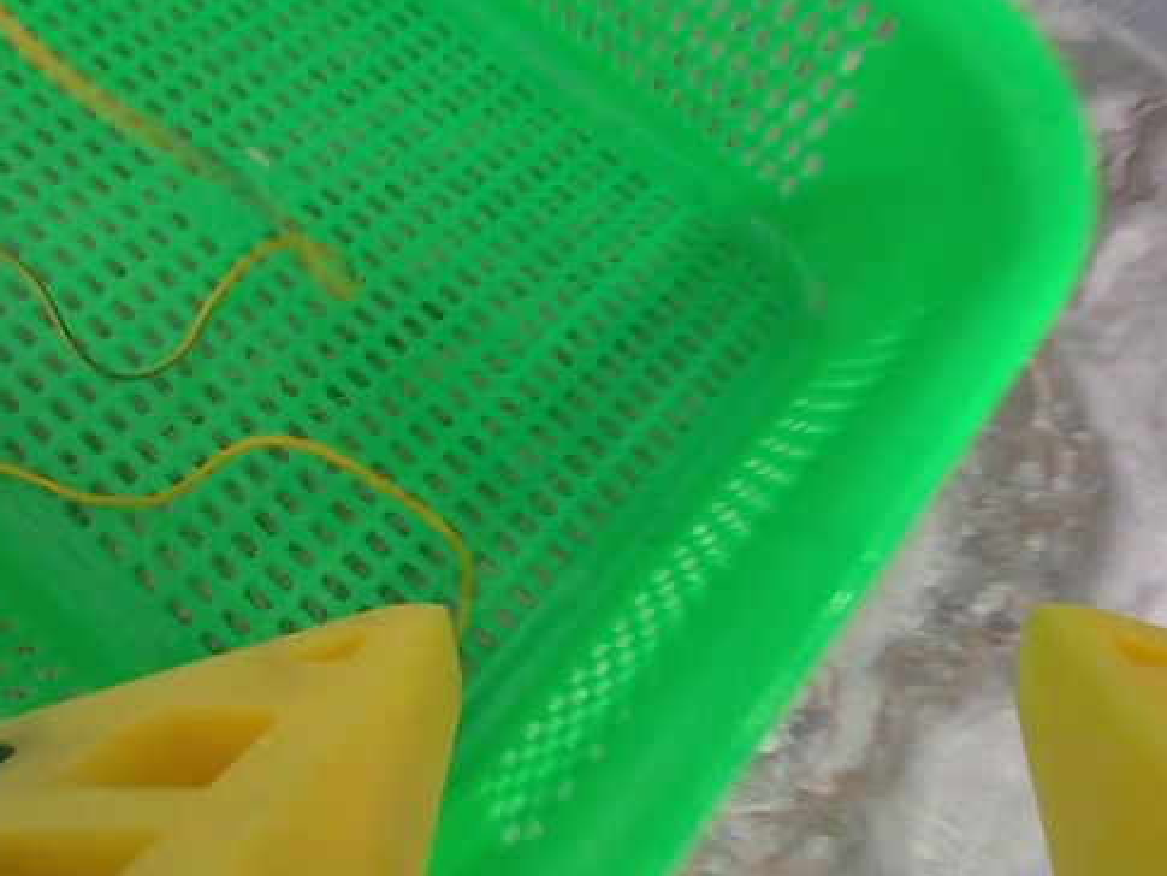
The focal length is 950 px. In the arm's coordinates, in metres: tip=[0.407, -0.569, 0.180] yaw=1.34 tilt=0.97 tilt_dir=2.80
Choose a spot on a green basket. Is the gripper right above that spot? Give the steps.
Green basket: pixel (698, 174)
Where the gripper would land: (678, 717)
Offset right in the image: about 0.009 m
Offset up in the image: about 0.161 m
Image right, in the arm's axes = (cos(yaw), sin(yaw)) = (cos(1.34), sin(1.34)) = (0.229, 0.973)
Image up, in the arm's axes = (-sin(yaw), cos(yaw)) = (-0.973, 0.229)
Move = offset right * image right + offset up * image up = 0.009 * (0.229, 0.973) + 0.161 * (-0.973, 0.229) = (-0.155, 0.046) m
New position = tip + move = (0.407, -0.569) + (-0.155, 0.046) = (0.252, -0.523) m
Length of the move = sqrt((-0.155)^2 + 0.046^2) = 0.162 m
Lined up (within 0.02 m)? 0.162 >= 0.02, so no
